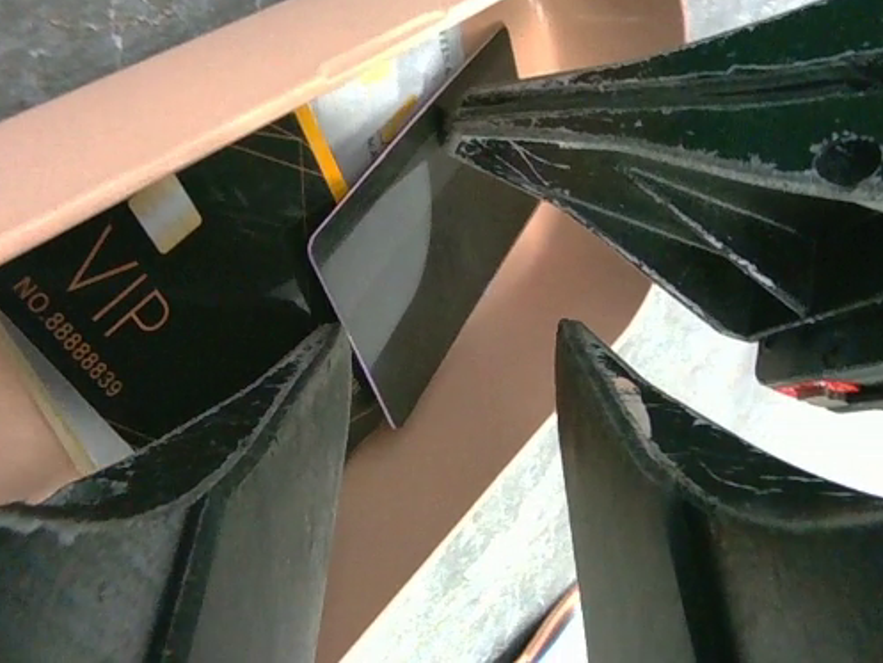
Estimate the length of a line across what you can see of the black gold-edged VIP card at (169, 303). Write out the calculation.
Physical size ≈ 4.8 cm
Endpoints: (54, 365), (315, 225)
Size in pixels = √((315 − 54)² + (365 − 225)²) = 296 px
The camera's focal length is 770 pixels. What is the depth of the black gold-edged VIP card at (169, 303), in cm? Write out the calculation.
Depth = focal length × physical size / size in pixels = 770 × 4.8 / 296 = 12.5 cm
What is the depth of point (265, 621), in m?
0.081
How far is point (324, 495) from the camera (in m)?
0.115
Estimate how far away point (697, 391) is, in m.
0.400
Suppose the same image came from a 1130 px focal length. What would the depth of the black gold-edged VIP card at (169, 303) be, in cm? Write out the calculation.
Depth = focal length × physical size / size in pixels = 1130 × 4.8 / 296 = 18.3 cm
